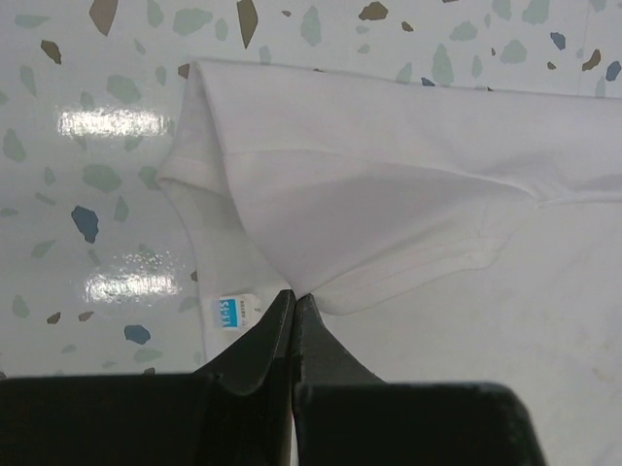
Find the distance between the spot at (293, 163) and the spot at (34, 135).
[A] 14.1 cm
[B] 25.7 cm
A
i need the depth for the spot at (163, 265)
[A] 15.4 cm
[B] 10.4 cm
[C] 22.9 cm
C
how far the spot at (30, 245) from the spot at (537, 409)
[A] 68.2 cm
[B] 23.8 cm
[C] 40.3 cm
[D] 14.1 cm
C
